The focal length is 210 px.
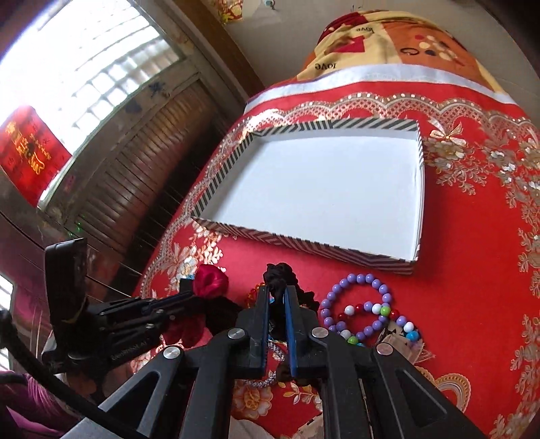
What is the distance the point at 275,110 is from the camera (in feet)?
1.373

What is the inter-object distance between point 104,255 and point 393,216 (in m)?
0.605

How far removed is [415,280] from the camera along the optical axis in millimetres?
163

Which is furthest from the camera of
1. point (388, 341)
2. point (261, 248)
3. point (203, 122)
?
point (203, 122)

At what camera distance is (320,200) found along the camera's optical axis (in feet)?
0.869

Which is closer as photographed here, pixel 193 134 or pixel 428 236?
pixel 428 236

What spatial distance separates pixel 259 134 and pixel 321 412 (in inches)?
18.23

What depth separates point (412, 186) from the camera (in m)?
0.208

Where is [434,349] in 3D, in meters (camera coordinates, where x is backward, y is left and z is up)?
(-0.123, -0.143, -0.096)

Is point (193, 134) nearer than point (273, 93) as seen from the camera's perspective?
No

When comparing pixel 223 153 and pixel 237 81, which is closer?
pixel 223 153

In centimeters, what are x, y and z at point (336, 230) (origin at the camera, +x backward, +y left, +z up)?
(-23.2, -7.4, 1.1)

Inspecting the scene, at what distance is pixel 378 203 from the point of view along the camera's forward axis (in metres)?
0.222

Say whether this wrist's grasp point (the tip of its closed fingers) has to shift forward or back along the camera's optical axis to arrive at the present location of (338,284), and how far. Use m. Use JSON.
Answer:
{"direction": "forward", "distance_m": 0.064}

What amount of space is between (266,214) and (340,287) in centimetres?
15.4

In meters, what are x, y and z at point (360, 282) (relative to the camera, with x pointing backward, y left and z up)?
(-0.185, -0.086, -0.041)

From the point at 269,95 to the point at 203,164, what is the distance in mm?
315

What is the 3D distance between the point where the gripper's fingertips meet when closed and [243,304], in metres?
0.125

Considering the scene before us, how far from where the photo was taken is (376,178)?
240mm

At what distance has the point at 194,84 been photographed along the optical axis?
51.9 centimetres

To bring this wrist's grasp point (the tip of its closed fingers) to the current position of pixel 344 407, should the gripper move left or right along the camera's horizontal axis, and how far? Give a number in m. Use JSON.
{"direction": "right", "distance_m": 0.018}

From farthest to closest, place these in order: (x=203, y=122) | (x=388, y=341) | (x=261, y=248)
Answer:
1. (x=203, y=122)
2. (x=261, y=248)
3. (x=388, y=341)

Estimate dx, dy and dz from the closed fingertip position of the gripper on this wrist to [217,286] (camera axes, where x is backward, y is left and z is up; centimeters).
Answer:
(-7.4, 5.6, -1.1)

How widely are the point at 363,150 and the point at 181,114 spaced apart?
551 millimetres

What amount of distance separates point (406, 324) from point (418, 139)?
0.236 metres

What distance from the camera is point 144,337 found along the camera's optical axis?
12.7cm

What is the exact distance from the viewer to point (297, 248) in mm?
230
